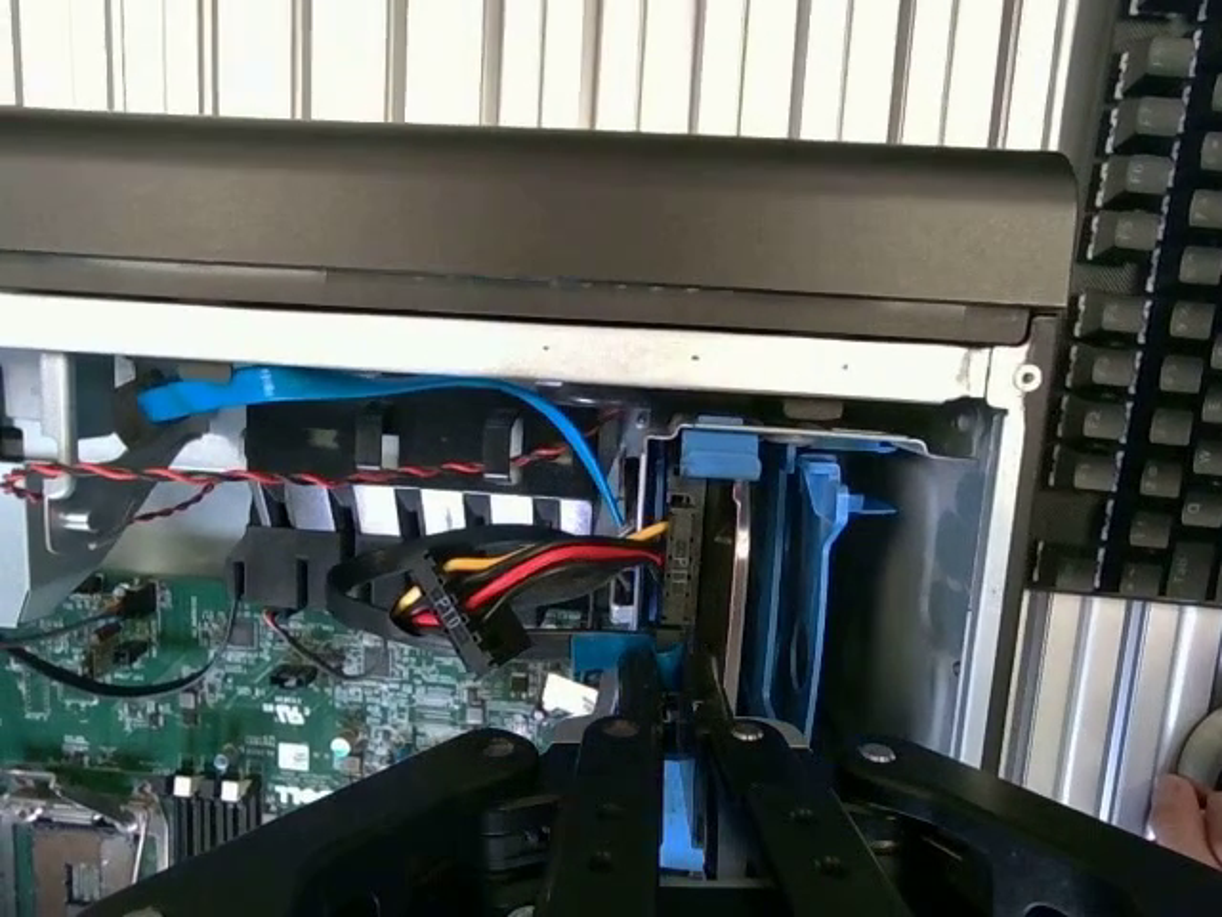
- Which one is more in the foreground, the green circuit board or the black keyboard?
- The black keyboard
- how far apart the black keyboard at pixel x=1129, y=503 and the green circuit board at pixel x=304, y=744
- 34.7 centimeters
